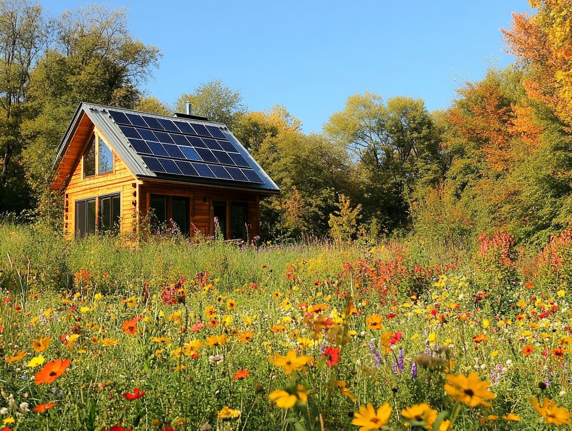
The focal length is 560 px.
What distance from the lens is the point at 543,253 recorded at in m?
8.40

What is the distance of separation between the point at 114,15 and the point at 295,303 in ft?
110

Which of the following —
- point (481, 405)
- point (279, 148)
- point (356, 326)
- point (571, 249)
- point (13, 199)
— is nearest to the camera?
point (481, 405)

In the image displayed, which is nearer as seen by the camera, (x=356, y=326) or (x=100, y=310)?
(x=356, y=326)

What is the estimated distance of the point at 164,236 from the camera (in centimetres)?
1498

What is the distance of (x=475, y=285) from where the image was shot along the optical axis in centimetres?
739

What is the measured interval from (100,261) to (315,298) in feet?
15.9

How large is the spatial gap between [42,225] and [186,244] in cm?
587

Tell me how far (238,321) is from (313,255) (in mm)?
7874

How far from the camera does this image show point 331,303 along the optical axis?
6.41m

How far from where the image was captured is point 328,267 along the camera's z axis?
9.06 meters

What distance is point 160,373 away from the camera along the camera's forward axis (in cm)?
279

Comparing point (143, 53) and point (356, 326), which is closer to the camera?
point (356, 326)

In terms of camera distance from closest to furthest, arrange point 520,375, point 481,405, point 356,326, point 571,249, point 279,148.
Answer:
point 481,405, point 520,375, point 356,326, point 571,249, point 279,148

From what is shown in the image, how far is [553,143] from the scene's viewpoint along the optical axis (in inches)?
651

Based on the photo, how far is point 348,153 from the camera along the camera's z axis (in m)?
39.3

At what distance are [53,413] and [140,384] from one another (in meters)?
0.43

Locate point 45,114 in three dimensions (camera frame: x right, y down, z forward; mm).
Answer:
(-12855, -5417, 29875)

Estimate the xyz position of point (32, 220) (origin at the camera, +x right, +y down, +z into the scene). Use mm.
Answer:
(-10532, 222, 23266)

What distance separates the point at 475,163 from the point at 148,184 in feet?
58.2

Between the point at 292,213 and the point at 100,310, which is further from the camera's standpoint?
the point at 292,213

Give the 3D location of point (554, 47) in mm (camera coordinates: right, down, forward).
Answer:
(9226, -5775, 19250)

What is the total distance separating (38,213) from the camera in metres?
21.5
